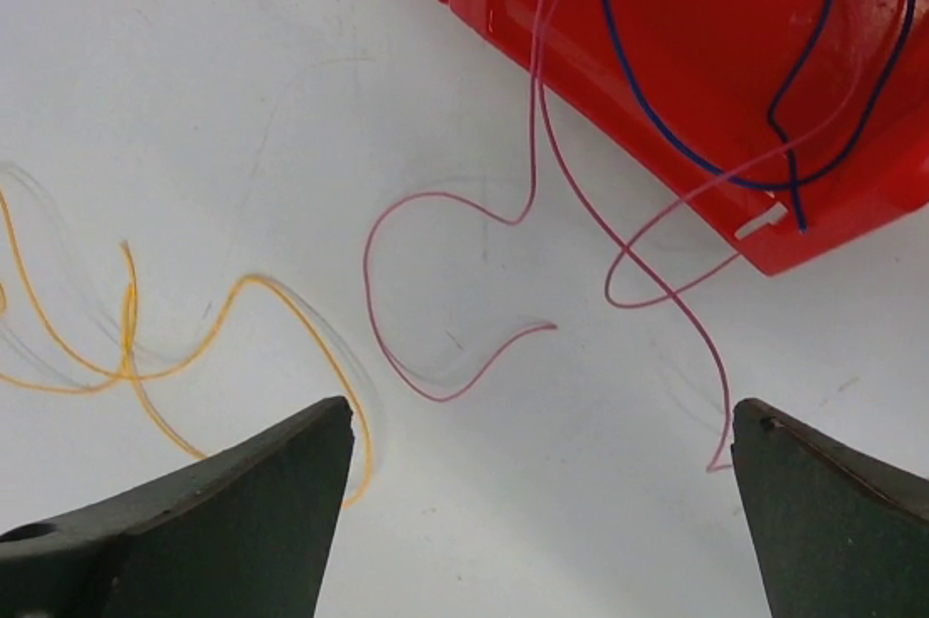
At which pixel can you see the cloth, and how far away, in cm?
Not in this picture
